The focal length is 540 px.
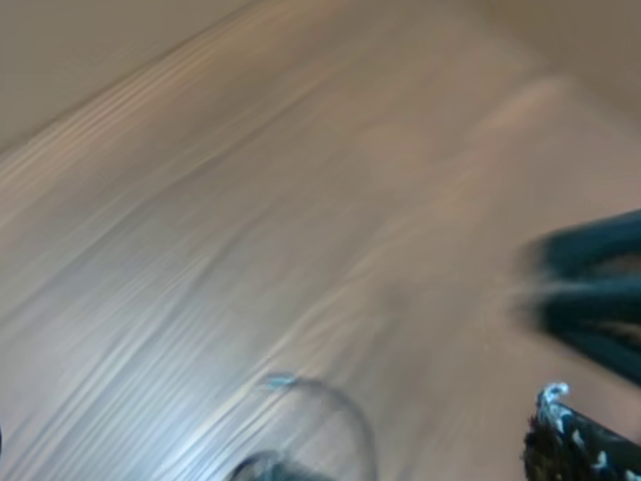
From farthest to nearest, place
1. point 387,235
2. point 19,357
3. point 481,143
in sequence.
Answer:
point 481,143 > point 387,235 > point 19,357

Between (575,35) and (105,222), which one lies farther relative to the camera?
(575,35)

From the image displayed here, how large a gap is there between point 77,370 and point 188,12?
47.0cm

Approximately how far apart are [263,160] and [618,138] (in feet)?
1.829

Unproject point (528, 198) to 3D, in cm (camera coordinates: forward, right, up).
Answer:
(75.6, 27.8, 5.6)

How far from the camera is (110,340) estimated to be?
52.5 centimetres

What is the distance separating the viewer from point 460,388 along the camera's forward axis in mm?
599

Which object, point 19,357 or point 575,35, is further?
point 575,35

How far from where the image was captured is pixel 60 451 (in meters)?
0.468

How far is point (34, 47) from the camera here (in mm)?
529

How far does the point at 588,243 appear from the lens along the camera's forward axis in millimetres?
204

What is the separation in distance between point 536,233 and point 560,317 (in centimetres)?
59.0

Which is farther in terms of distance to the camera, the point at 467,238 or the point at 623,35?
the point at 623,35

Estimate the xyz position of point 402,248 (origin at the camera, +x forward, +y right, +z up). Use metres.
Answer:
(0.665, 0.096, -0.010)

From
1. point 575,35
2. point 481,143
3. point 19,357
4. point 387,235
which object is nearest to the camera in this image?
point 19,357

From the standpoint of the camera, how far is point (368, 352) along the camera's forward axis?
59.2cm

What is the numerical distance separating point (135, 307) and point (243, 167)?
21.9cm

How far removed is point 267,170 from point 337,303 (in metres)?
0.188

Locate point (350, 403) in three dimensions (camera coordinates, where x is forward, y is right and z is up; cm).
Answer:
(56.0, 2.9, -16.6)

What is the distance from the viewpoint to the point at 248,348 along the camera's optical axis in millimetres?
558

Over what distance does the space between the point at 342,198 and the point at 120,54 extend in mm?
327

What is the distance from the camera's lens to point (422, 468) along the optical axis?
0.549 meters

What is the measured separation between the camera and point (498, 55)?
887 millimetres
